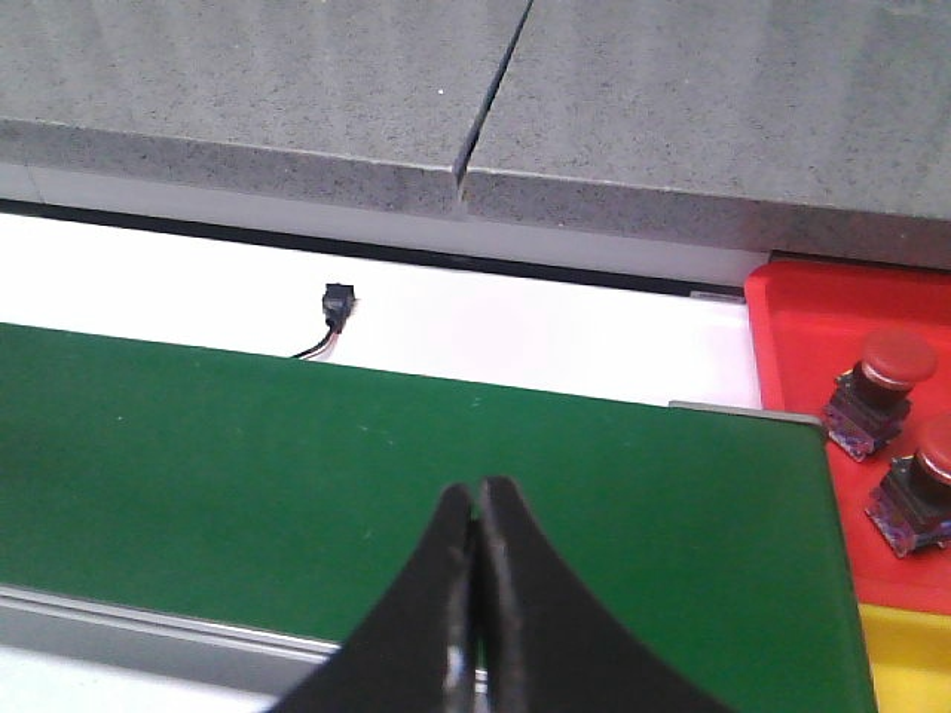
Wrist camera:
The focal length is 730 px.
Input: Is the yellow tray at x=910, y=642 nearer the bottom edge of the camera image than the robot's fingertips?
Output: Yes.
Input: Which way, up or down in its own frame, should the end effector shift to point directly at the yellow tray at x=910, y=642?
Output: Down.
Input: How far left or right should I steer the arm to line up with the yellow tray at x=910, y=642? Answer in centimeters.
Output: 20.1 cm to the right.
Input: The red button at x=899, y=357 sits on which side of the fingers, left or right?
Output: Right.
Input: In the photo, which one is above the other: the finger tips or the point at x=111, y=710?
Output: The finger tips.
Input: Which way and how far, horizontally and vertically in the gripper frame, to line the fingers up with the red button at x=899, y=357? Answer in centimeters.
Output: 22.3 cm to the right, 7.6 cm down.
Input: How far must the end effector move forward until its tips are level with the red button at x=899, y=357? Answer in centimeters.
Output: 26.9 cm.
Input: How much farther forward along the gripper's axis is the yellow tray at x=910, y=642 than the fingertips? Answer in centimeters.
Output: 17.7 cm.
